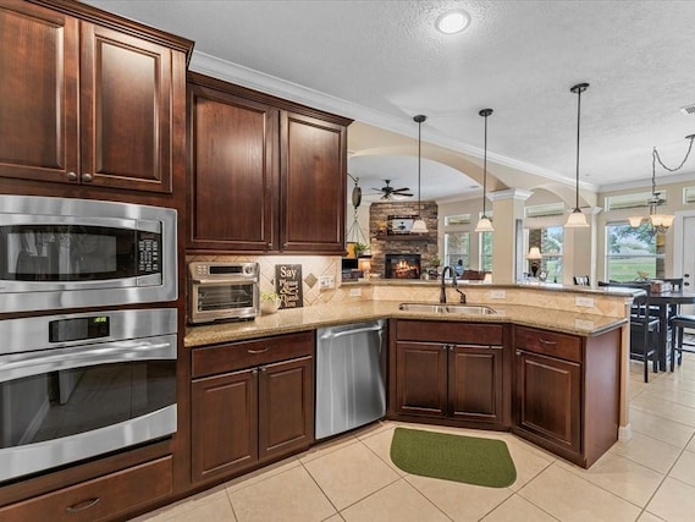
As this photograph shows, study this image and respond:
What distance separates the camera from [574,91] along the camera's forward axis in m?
2.85

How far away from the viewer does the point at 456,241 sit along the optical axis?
9348mm

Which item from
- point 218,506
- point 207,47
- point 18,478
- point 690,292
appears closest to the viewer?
point 18,478

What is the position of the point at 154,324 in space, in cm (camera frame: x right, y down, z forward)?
(-99, 33, 179)

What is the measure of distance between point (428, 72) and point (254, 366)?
8.06 feet

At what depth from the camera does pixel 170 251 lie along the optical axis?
6.05 feet

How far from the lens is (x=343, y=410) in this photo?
251 cm

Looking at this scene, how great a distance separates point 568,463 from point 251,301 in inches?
94.7

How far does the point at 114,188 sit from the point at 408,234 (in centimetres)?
801

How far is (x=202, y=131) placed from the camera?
7.43ft

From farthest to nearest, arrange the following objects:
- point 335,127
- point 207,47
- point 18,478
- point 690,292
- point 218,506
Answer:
point 690,292 → point 335,127 → point 207,47 → point 218,506 → point 18,478

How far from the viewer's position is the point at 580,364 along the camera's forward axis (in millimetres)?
2137

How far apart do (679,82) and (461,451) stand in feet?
11.2

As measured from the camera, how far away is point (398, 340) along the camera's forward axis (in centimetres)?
272

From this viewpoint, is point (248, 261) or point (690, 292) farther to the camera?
point (690, 292)

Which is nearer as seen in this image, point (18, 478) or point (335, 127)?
point (18, 478)

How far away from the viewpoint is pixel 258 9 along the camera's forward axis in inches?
77.7

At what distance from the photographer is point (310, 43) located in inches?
89.7

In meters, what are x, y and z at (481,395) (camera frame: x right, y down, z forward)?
(1.04, 1.03, 2.58)

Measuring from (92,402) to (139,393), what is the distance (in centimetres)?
19

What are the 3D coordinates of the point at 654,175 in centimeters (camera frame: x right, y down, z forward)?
(507, -141, 544)

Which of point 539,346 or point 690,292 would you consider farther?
point 690,292

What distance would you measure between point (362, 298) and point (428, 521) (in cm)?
189
